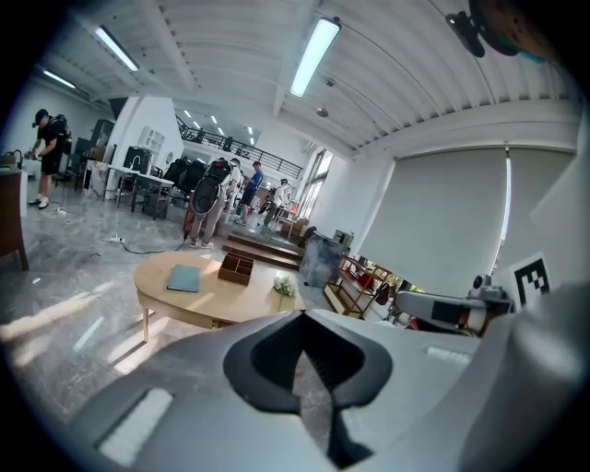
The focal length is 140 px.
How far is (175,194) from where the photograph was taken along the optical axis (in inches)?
108.69

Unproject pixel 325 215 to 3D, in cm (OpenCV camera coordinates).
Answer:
(62.8, -58.7, 331.3)

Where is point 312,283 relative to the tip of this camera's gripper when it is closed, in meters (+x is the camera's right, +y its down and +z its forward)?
(0.193, 0.638, 1.994)

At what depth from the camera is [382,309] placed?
1.323 m

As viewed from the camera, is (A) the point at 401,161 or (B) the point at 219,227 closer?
(A) the point at 401,161

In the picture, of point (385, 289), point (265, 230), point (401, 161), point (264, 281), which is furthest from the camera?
point (265, 230)

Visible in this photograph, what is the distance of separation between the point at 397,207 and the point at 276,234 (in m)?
2.797

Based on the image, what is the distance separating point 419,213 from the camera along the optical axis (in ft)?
4.564

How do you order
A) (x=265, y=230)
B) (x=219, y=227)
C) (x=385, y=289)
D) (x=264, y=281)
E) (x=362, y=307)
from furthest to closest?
(x=265, y=230)
(x=219, y=227)
(x=362, y=307)
(x=385, y=289)
(x=264, y=281)

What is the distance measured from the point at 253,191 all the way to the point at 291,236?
164.4 cm

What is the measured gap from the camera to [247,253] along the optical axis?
7.436 ft

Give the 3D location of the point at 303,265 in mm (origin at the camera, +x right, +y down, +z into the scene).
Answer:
(63, 445, 2364)

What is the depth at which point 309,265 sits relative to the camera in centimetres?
217.9

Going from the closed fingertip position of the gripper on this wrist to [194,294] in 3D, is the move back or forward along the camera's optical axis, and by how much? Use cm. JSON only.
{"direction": "forward", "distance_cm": 42.5}

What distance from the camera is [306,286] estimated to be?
2081mm

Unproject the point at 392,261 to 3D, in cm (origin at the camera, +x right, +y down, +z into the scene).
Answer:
(120.0, 28.7, 160.6)

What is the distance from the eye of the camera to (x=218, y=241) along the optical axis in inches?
92.88

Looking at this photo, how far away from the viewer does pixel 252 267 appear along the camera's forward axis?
840 millimetres

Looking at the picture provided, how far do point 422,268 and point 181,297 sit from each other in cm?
201.9

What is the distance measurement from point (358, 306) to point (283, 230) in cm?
301.1

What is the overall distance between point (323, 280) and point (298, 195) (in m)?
3.821

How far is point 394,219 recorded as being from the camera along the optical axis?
68.46 inches

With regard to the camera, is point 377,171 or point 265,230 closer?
point 377,171

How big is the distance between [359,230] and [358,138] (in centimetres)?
186.8

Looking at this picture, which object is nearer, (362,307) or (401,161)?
(362,307)

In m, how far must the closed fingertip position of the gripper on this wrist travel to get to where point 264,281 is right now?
0.884

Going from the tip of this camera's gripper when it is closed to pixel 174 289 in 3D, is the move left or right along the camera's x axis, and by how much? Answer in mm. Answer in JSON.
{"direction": "left", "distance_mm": 585}
